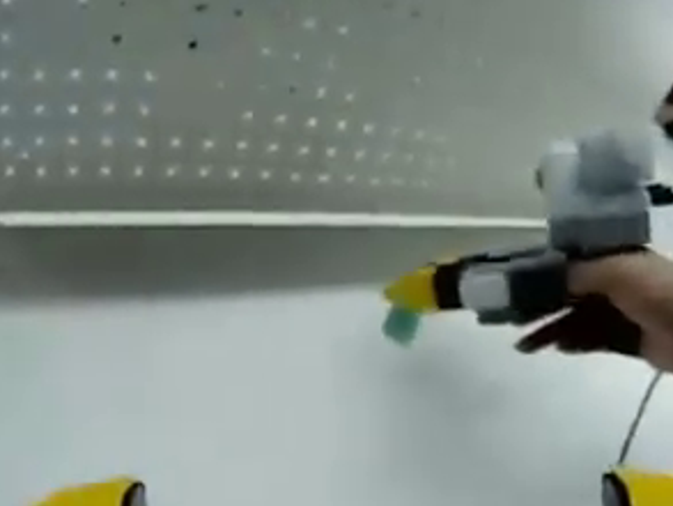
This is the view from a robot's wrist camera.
Q: What is the depth value of point <99, 307>, in centimetres?
A: 30.8 centimeters
Q: Depth of the white table at pixel <320, 497> from the viewer, in centimetres?
A: 25.7 centimeters
Q: Depth of point <327, 42> minus depth of point <290, 486>, in centimetres?
A: 7.1 centimeters
Q: Compute the depth of point <391, 325> in camera coordinates. [centimetres]
A: 37.6 centimeters
Q: Tell me how far into the scene point <377, 392> sits, measured from the camera. [centimetres]
A: 32.7 centimeters
Q: How much distance separates the camera from point <476, 37>, in centimetres?
A: 36.3 centimeters
